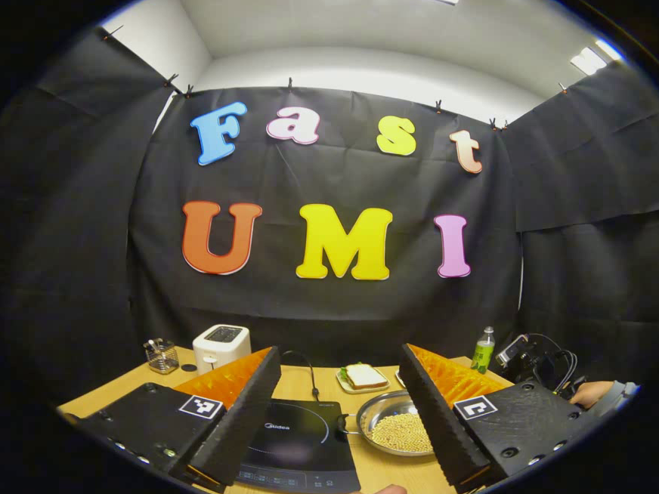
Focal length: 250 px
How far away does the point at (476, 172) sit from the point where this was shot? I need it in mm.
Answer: 927 mm
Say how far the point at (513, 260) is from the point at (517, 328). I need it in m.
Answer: 0.367 m
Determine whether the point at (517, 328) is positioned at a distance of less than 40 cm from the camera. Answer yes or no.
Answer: no
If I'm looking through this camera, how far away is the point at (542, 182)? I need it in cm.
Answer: 74.1 cm
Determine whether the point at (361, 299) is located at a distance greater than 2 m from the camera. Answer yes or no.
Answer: no
